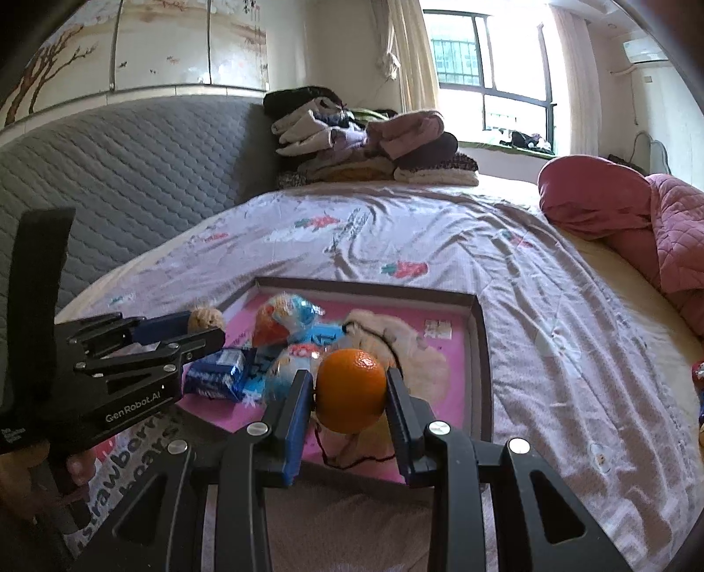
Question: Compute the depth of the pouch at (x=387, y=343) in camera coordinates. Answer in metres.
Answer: 0.138 metres

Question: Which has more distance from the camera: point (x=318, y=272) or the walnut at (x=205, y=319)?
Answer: point (x=318, y=272)

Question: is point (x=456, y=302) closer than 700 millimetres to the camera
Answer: yes

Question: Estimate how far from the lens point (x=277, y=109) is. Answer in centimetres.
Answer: 115.0 centimetres

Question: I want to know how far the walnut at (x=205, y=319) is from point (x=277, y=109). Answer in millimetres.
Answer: 1489 millimetres

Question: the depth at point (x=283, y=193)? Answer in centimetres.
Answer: 98.2 centimetres

